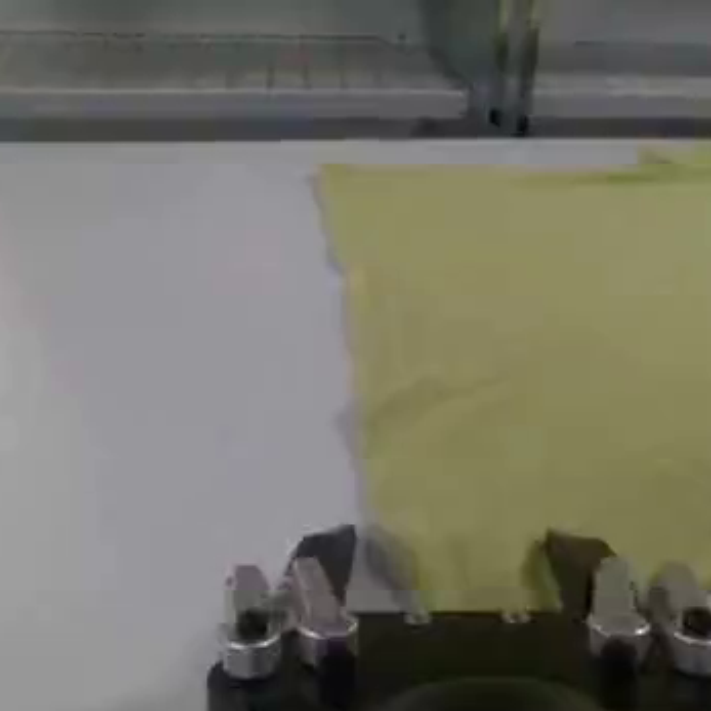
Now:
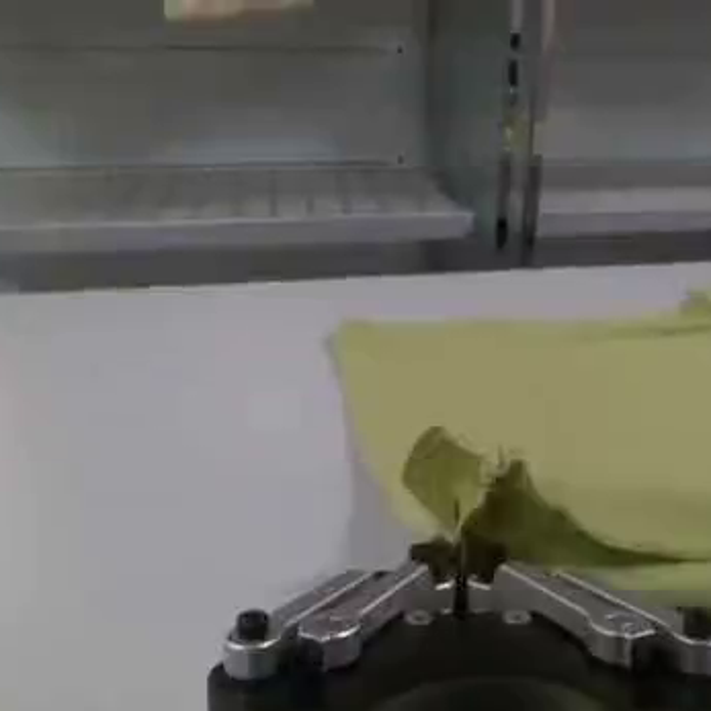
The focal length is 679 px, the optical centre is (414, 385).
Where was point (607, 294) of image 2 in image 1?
[579, 165]
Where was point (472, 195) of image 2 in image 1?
[469, 75]
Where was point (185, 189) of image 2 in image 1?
[181, 58]
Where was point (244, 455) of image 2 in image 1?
[230, 283]
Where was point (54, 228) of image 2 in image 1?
[51, 92]
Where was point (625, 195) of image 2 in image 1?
[626, 80]
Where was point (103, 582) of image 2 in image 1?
[109, 369]
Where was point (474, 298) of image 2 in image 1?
[452, 164]
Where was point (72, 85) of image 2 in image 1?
out of view
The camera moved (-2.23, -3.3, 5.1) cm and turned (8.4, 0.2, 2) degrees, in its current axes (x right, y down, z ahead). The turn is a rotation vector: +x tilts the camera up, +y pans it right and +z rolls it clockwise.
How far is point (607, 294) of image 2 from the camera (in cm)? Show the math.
In image 1: (579, 165)
Lens distortion: small
Corrected for the turn = (579, 165) rotated by (-8.4, -0.2, -2) degrees = (565, 266)
Shift in x = 565 - 607 = -42 px
Pixels from centre = 565 - 414 = 151 px
Depth = (focal length · move right - pixels from centre · move ahead) / shift = (679 · (-2.23) - 151 · 5.1) / (-42) = (-1514.17 - 770.1) / (-42) = -2284.27 / (-42) = 54.4 cm
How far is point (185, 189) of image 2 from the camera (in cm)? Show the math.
In image 1: (181, 58)
Lens distortion: small
Corrected for the turn = (181, 58) rotated by (-8.4, -0.2, -2) degrees = (182, 181)
Shift in y = 181 - 189 = -8 px, too small to triangulate
Depth by eye ≈ 115.1 cm
